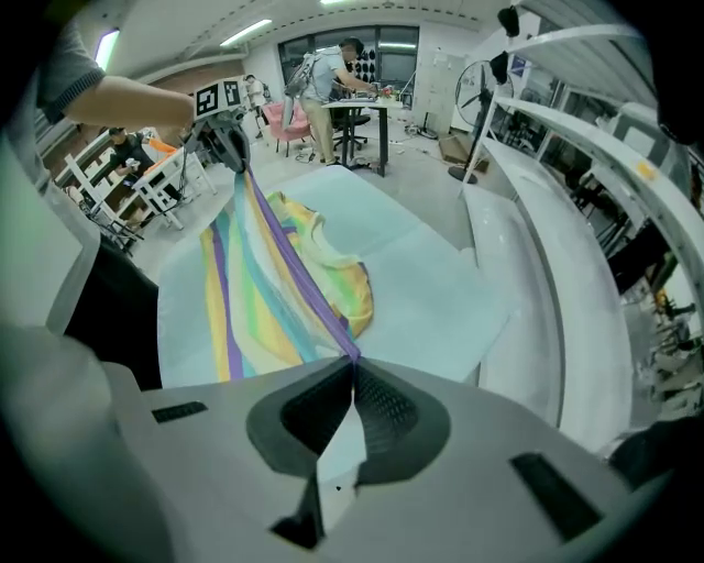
Input: Given point (320,234) and point (502,231), return the one farther from the camera.
Output: Point (502,231) is the farther one.
Input: distance camera point (320,242)
Output: It's roughly 0.312 m from the lens.
Input: Check whether the distance from the camera to point (308,132) exceeds 1 m.
Output: yes
Input: Point (322,145) or point (311,184): which one is farther away from the camera?
Output: That's point (322,145).
